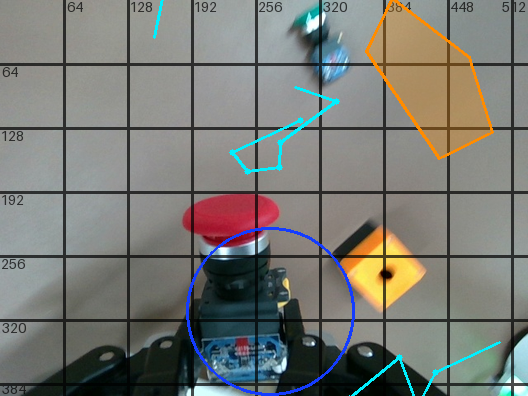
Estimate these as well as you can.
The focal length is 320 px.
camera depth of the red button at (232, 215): 5.0 inches
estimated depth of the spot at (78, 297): 17.1 inches
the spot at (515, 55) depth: 15.9 inches
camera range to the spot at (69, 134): 14.9 inches
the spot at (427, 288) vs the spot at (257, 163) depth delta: 3.2 inches
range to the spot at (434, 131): 16.6 inches
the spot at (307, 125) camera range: 15.9 inches
